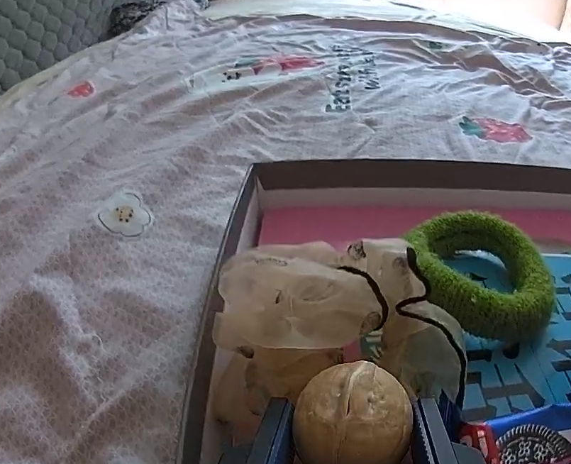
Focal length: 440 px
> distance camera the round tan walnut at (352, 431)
0.094 metres.
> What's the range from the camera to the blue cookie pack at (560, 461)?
0.086 metres.
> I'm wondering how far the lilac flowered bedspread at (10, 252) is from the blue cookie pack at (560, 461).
0.275 metres.
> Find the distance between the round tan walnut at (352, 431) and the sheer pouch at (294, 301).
0.043 metres.
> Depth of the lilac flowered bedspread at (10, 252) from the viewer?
0.221 metres.
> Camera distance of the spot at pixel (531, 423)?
0.097 metres.
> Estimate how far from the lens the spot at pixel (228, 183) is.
0.282 metres.
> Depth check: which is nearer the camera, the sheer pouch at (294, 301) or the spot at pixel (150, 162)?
The sheer pouch at (294, 301).
